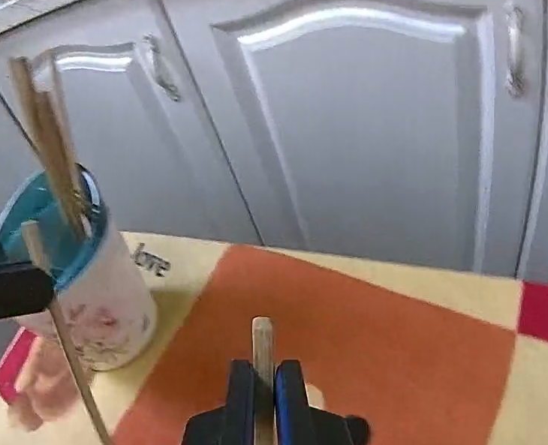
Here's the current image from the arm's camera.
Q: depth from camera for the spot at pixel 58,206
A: 0.363 m
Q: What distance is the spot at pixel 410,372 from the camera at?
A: 0.301 m
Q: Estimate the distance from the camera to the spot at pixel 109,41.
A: 0.599 m
